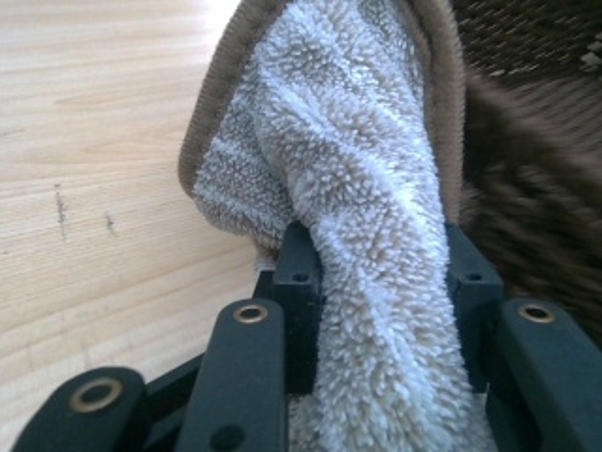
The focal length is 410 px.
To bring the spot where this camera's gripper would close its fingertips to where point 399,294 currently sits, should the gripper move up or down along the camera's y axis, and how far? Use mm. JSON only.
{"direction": "down", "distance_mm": 18}

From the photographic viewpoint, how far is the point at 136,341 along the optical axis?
0.177 metres

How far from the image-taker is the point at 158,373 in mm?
169

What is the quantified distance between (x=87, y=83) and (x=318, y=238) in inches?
10.92

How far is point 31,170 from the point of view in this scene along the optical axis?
23.5cm

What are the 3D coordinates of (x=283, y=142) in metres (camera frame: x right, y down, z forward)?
(-0.004, -0.019, 0.095)

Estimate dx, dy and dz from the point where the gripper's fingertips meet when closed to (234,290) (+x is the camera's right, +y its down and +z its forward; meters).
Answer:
(-0.044, 0.036, 0.091)

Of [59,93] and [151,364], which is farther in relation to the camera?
[59,93]

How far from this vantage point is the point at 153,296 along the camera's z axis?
0.192 meters

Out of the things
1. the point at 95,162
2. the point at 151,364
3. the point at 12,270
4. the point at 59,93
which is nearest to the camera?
the point at 151,364

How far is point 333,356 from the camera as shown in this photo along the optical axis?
0.075 m

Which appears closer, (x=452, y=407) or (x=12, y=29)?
(x=452, y=407)

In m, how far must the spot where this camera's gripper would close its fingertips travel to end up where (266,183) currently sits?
0.024

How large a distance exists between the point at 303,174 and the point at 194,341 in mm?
117

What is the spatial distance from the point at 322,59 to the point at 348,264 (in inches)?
1.93

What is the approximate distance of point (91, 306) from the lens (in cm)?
18.5

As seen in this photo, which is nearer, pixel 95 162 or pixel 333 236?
pixel 333 236

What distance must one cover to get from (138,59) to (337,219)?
11.88 inches

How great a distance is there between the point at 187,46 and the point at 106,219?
0.645 feet

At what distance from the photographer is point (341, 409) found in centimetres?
7.1

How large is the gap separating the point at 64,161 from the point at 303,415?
0.226 metres

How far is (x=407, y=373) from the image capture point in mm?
69

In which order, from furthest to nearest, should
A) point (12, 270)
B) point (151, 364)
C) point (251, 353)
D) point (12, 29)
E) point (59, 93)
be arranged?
point (12, 29)
point (59, 93)
point (12, 270)
point (151, 364)
point (251, 353)

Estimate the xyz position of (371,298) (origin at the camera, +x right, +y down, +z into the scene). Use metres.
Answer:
(0.013, 0.014, 0.076)

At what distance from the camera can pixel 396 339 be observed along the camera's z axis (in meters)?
0.072

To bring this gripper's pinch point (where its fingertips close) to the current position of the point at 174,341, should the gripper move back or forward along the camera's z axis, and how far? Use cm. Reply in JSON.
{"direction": "forward", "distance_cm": 7.2}

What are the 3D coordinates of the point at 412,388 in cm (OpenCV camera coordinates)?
(1.9, 2.8, 6.8)
